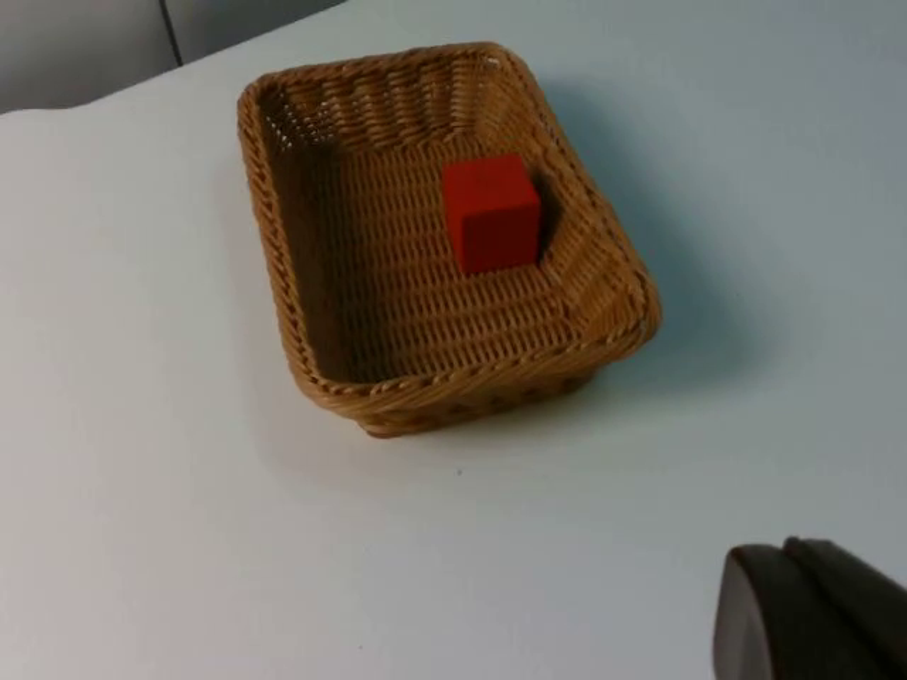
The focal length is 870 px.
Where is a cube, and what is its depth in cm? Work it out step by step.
Position in the image: (492, 213)
Endpoints: (484, 158), (503, 267)
Apparent size = √((503 - 484)² + (267 - 158)²) = 111 px
Real size ≈ 7.0 cm
Distance from the camera = focal length · real size / apparent size = 870 · 7.0 / 111 = 54.9 cm
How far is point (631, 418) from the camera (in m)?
0.496
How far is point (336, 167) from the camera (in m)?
0.626
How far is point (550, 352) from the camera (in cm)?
45.2
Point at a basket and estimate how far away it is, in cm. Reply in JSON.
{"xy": [468, 404], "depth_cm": 48.4}
